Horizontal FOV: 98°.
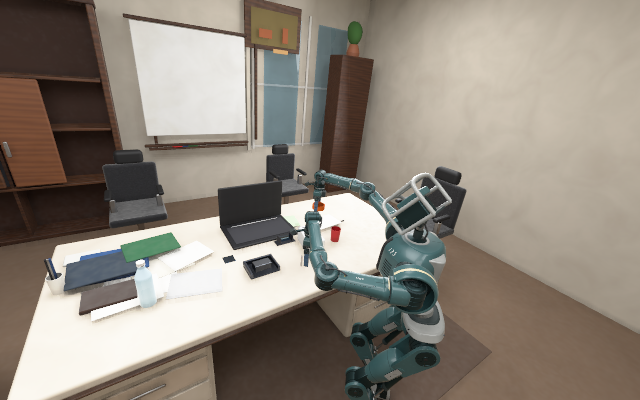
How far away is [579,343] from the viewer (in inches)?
89.83

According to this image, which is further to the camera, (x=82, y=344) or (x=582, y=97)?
(x=582, y=97)

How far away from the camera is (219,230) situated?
1961mm

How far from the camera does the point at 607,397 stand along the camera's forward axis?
1.883 meters

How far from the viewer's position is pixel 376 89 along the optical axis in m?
4.524

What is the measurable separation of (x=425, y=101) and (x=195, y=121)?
307.9 centimetres

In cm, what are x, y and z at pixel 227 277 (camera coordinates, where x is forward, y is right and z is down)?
(153.3, -51.1, 42.8)

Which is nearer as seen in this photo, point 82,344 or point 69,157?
point 82,344

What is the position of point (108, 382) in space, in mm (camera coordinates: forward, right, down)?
(1027, -782, 675)

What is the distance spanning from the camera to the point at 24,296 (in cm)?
219.8

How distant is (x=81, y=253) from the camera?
157.5 cm

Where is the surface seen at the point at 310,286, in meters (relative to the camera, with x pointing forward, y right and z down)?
(1.528, -0.052, 0.476)

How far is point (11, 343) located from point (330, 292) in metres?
2.170

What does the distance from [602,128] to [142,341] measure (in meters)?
3.657

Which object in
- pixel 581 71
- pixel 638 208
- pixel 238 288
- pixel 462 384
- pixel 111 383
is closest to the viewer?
pixel 111 383

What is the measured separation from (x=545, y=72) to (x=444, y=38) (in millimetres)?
1266

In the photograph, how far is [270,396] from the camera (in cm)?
168.4

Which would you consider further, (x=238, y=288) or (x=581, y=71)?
(x=581, y=71)

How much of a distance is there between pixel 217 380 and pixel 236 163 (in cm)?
302.8

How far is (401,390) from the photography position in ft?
5.870

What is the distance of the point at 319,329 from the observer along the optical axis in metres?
2.160

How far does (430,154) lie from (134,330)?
3.763 meters

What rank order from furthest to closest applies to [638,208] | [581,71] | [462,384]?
[581,71] > [638,208] > [462,384]
